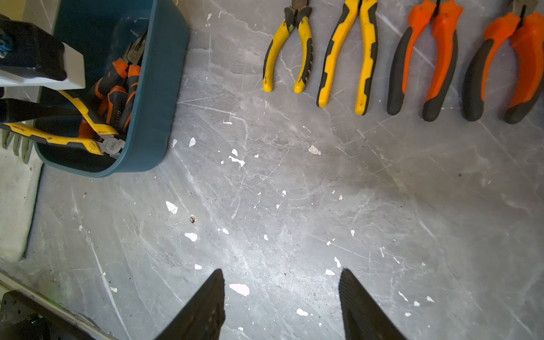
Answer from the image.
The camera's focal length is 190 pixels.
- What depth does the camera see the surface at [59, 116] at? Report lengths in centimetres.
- It's about 25.8 centimetres away.
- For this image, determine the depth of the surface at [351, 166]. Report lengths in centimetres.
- Its depth is about 21.3 centimetres.
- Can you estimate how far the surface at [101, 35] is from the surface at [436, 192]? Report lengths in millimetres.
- The distance is about 483 millimetres.
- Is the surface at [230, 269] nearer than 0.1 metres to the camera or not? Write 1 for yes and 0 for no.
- 0
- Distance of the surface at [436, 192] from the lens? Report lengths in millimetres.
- Depth: 192 millimetres.
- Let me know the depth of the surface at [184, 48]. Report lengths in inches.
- I'd estimate 10.5 inches.
